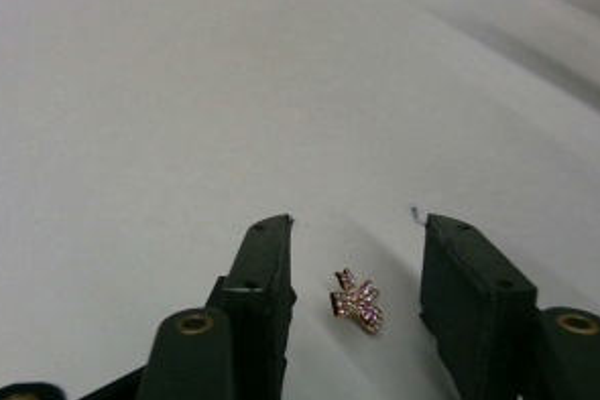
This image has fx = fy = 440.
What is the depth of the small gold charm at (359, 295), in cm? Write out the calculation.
Real size ≈ 1.1 cm
Opposite edges: (348, 317), (367, 281)
Size in the image = √((367 - 348)² + (317 - 281)²) = 41 px
Depth = focal length × real size / size in the image = 440 × 1.1 / 41 = 11.8 cm
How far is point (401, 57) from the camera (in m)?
0.16
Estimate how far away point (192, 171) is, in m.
0.15
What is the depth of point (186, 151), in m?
0.16
